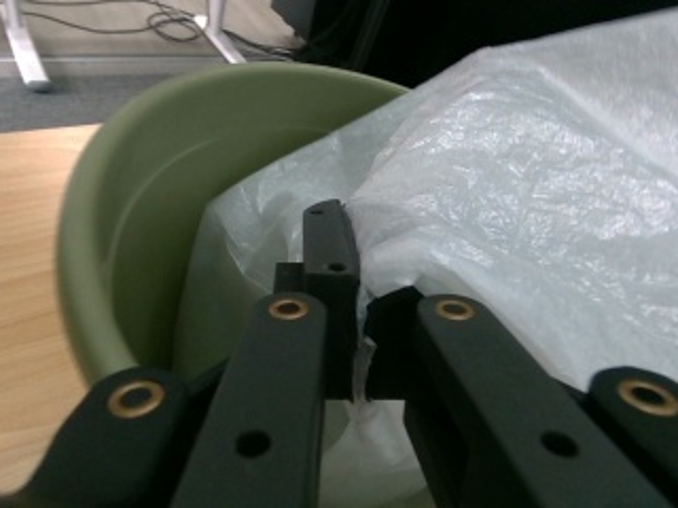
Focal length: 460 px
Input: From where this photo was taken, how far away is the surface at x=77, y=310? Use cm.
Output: 10.1 centimetres.
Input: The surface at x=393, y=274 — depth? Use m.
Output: 0.093 metres.
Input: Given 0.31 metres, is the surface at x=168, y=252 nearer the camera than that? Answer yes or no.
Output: Yes.
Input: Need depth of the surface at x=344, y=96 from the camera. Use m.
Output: 0.231 metres.
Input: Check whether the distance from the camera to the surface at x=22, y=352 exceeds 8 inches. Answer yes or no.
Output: Yes.
